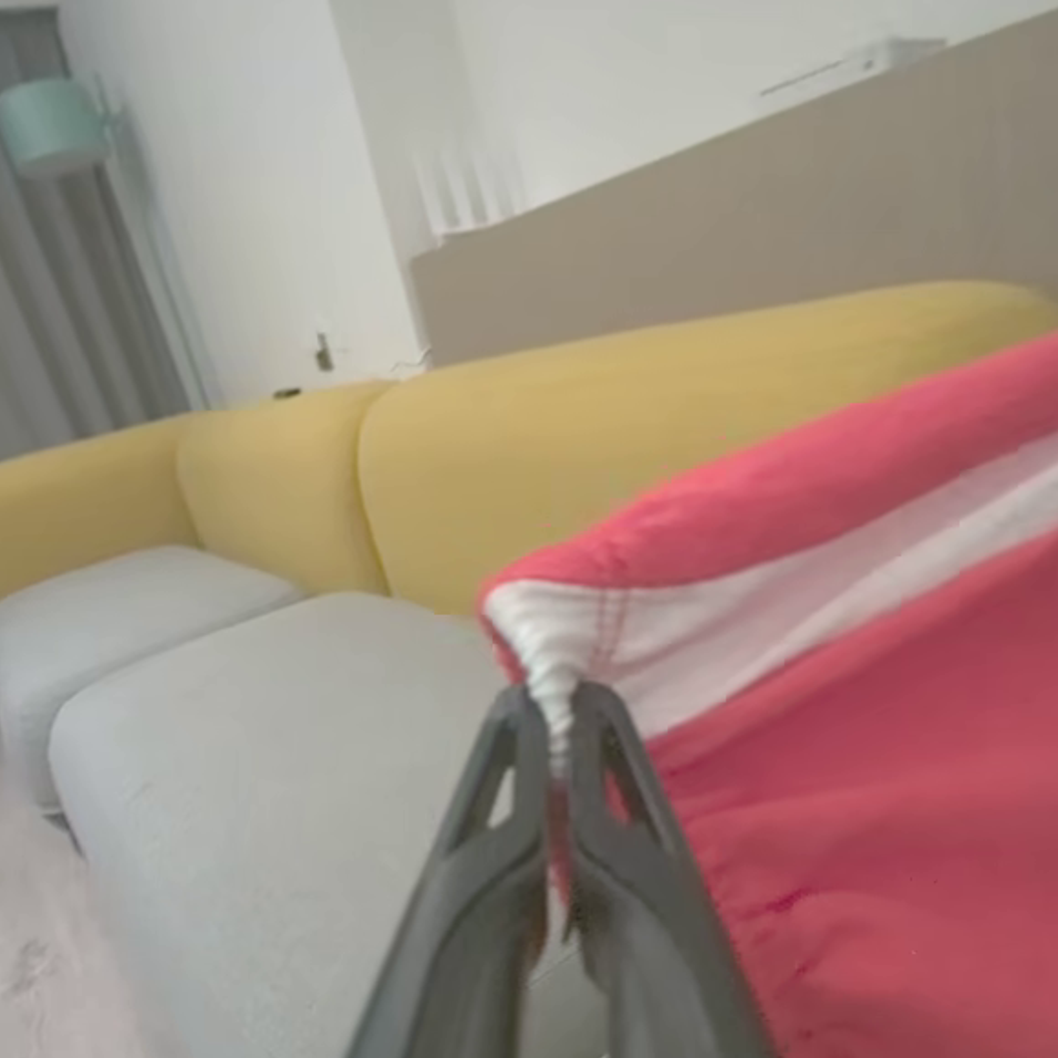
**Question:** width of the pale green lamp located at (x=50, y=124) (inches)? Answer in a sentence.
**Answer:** From the image, the width of the pale green lamp located at (x=50, y=124) is estimated at 12.1 in.

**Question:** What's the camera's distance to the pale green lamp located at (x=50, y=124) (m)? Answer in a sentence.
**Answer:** The estimated depth of the pale green lamp located at (x=50, y=124) from the camera is 2.504 m.

